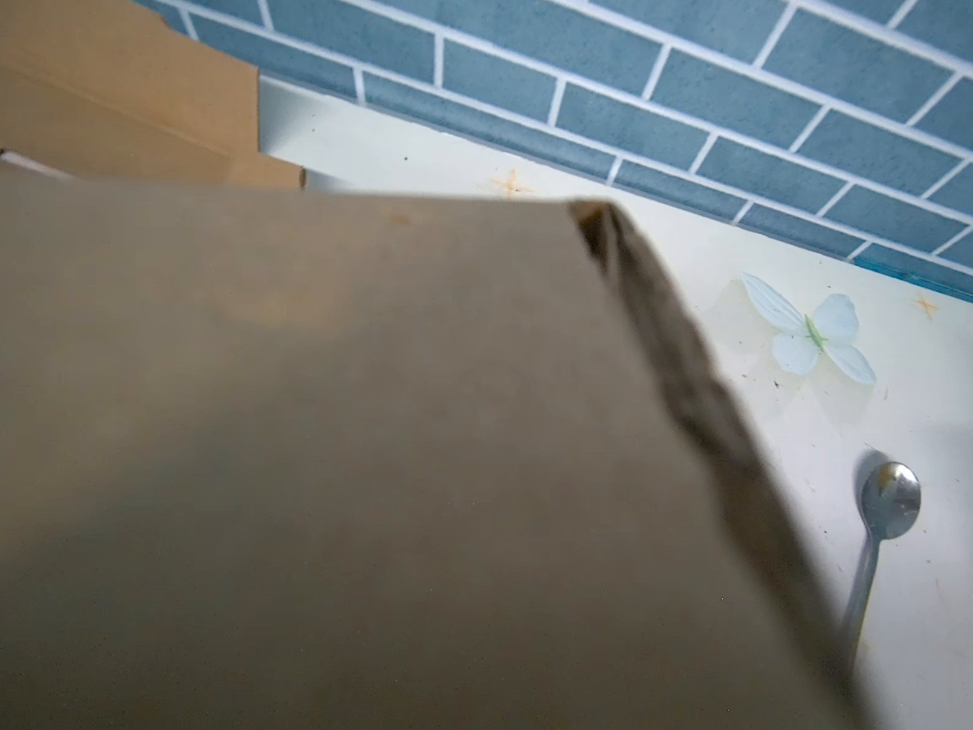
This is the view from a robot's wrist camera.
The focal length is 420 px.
Which way should the wrist camera pan, right or left, to push the metal spoon @ (891, 494) out of the image soonest? Left
In a left-right flipped copy of this image, is the gripper to the left or right of the metal spoon @ (891, 494)? Right
